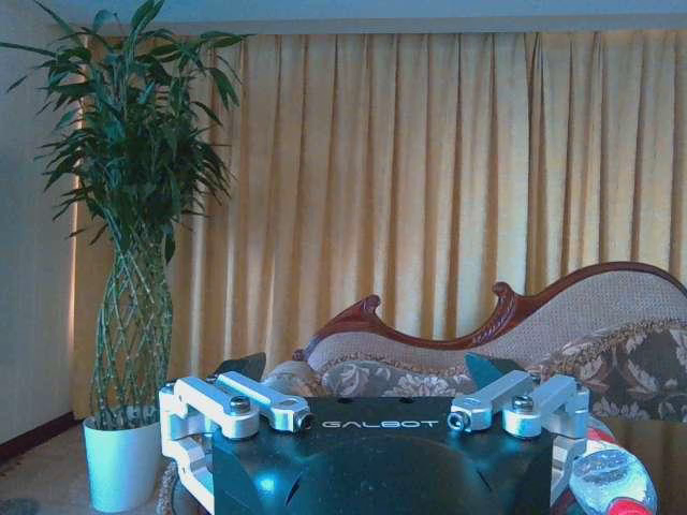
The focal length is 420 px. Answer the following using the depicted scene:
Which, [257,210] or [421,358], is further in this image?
[257,210]

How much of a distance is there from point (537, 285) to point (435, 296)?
559 millimetres

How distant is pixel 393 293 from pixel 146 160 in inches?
55.55

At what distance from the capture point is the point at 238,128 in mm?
2473

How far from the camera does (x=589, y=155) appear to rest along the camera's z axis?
233.9 centimetres

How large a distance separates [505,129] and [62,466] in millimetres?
2875

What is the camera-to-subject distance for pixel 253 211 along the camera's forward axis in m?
2.465

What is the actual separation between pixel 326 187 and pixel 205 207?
28.37 inches

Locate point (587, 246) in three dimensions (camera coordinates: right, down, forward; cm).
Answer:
(135.1, -9.0, 233.8)

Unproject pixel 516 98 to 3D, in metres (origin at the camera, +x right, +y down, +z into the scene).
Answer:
(0.954, -0.912, 2.333)

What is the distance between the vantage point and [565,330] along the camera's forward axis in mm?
1724

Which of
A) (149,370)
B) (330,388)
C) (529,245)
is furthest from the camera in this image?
(529,245)

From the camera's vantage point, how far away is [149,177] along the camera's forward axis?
1.728m

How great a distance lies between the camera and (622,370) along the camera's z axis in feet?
4.915

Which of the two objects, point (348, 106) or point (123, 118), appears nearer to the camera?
point (123, 118)

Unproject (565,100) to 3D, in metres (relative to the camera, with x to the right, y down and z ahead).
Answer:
(1.230, -0.905, 2.344)

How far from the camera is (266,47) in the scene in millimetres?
2467

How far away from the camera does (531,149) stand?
2.338 metres

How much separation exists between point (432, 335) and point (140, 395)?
4.872ft

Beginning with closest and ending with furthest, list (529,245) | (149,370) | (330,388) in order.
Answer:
(330,388), (149,370), (529,245)

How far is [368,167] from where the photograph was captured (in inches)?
94.92

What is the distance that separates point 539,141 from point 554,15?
61.6cm

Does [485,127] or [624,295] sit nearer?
[624,295]
